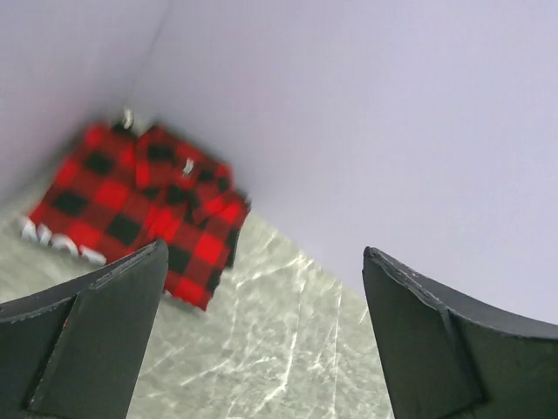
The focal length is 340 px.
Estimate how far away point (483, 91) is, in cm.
42.3
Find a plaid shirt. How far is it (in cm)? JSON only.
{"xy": [140, 196], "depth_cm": 49.2}
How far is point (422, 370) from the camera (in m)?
0.088
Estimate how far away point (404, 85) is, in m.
0.449
